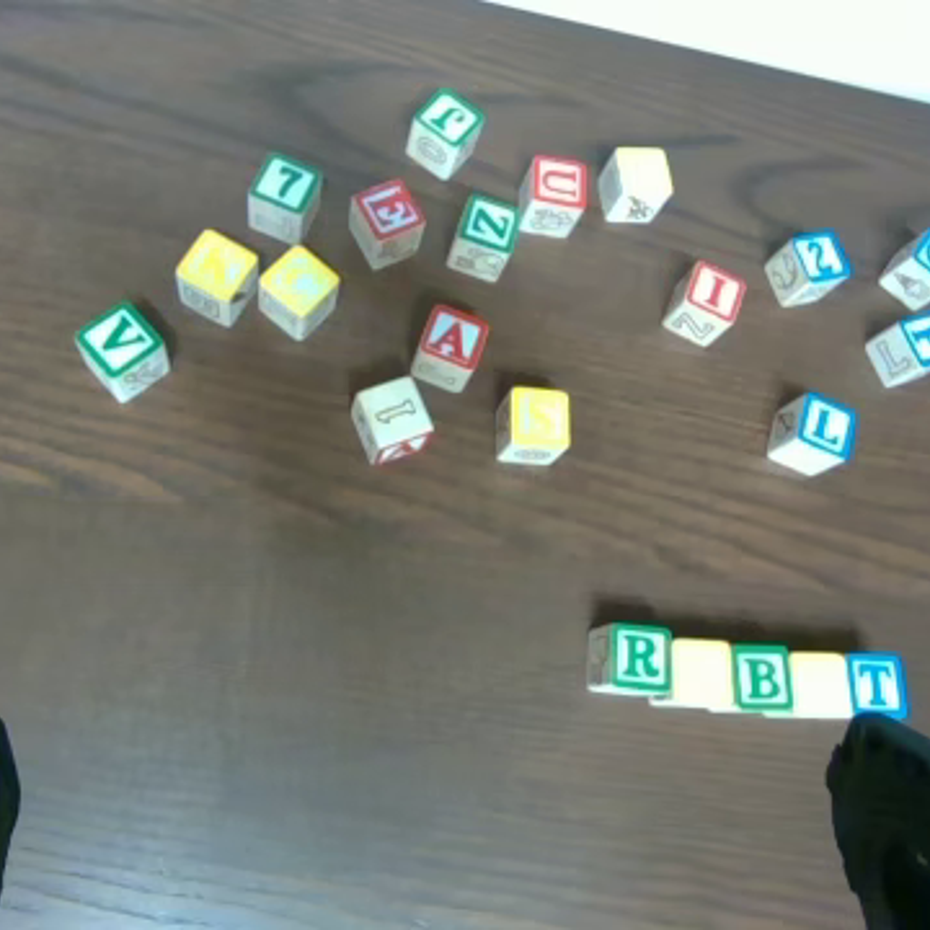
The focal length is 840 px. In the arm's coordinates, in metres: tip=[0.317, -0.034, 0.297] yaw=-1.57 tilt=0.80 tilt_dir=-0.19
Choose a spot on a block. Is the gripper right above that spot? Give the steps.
Block: at (815, 424)
Spot straight below the gripper: (284, 754)
Gap right in the image ≈ 0.265 m
Gap up in the image ≈ 0.166 m
Image right, in the arm's axes = (cos(yaw), sin(yaw)) = (cos(-1.57), sin(-1.57)) = (0.001, -1.000)
Image up, in the arm's axes = (-sin(yaw), cos(yaw)) = (1.000, 0.001)
Move = gap right × image right + gap up × image up = 0.265 × (0.001, -1.000) + 0.166 × (1.000, 0.001) = (0.166, -0.265) m
Target = tip + move = (0.317, -0.034) + (0.166, -0.265) = (0.483, -0.299) m
Length of the move = √(0.166² + (-0.265)²) = 0.313 m
Lined up (within 0.02 m)? 0.313 ≥ 0.02, so no
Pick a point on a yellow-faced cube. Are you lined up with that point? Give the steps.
Yellow-faced cube: at (298, 282)
Spot straight below the gripper: (284, 754)
Gap right in the image ≈ -0.008 m
Gap up in the image ≈ 0.220 m
Image right, in the arm's axes = (cos(yaw), sin(yaw)) = (cos(-1.57), sin(-1.57)) = (0.001, -1.000)
Image up, in the arm's axes = (-sin(yaw), cos(yaw)) = (1.000, 0.001)
Move = gap right × image right + gap up × image up = -0.008 × (0.001, -1.000) + 0.220 × (1.000, 0.001) = (0.220, 0.008) m
Target = tip + move = (0.317, -0.034) + (0.220, 0.008) = (0.537, -0.026) m
Length of the move = √(0.220² + 0.008²) = 0.220 m
Lined up (within 0.02 m)? 0.220 ≥ 0.02, so no
